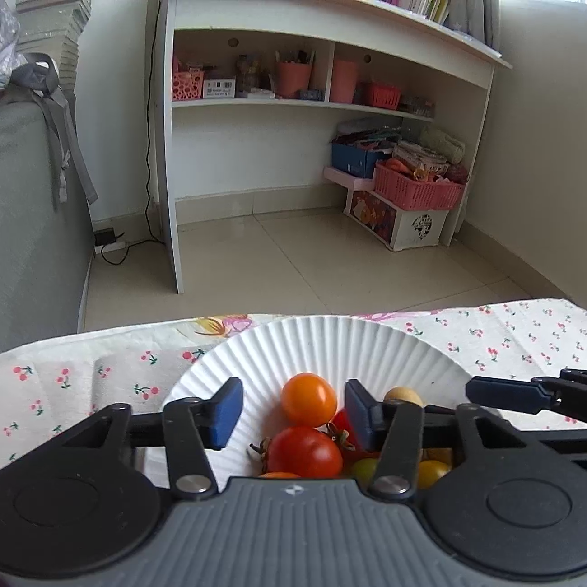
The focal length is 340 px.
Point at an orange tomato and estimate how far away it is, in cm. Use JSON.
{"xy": [307, 396], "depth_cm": 18.1}
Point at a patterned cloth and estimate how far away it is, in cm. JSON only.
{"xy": [16, 382], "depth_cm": 19.5}
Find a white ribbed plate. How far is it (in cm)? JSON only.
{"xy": [340, 349], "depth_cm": 22.7}
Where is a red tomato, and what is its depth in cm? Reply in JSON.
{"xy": [302, 451], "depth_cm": 15.8}
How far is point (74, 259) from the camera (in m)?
0.644
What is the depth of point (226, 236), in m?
1.077
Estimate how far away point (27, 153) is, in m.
0.356
